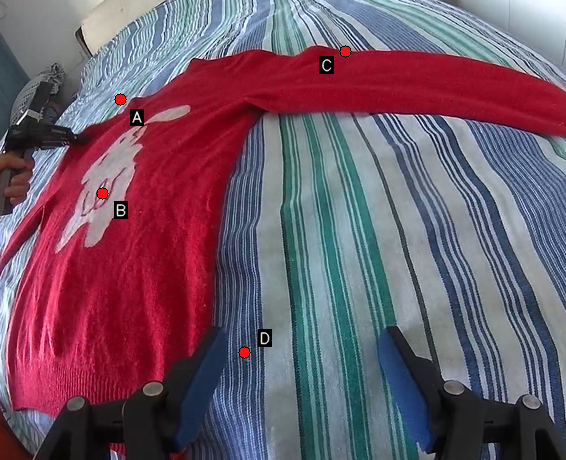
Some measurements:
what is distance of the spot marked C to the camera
Depth: 26.3 cm.
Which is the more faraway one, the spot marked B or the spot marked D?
I think the spot marked B.
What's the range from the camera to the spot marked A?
The depth is 55.6 cm.
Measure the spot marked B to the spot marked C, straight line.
I get 30.1 cm.
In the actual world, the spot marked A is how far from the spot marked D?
It's about 68.3 cm.
